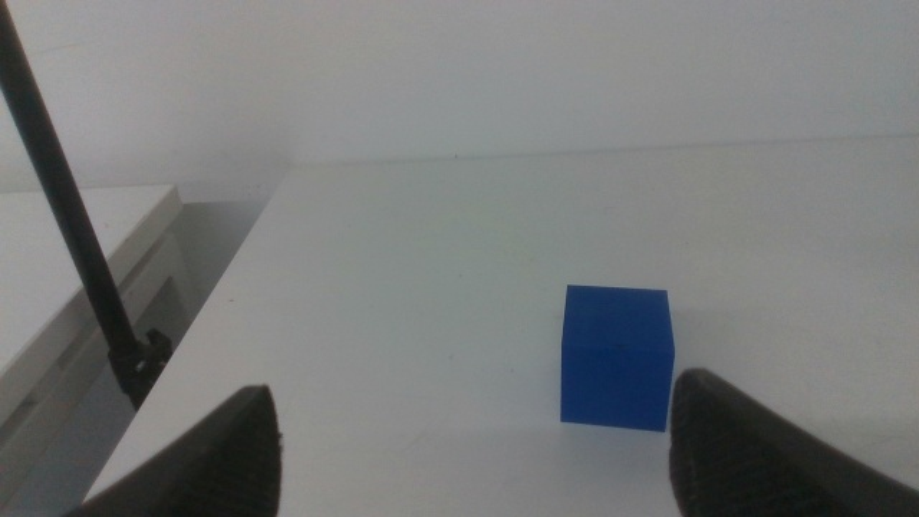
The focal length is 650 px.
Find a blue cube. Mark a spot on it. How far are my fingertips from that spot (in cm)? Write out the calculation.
Where the fingertips would meet: at (481, 427), depth ≈ 11.9 cm
Blue cube: at (618, 356), depth ≈ 30.2 cm
Forward = object depth − fingertip depth = 30.2 − 11.9 = 18.3 cm
Right of the fingertips ≈ 7.0 cm
Down from the fingertips ≈ 1.5 cm
Total distance = √(forward² + right² + down²) = √(18.3² + 7.0² + 1.5²) = 19.7 cm
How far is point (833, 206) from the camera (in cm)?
50.1
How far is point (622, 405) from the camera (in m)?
0.319
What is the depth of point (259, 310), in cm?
44.6
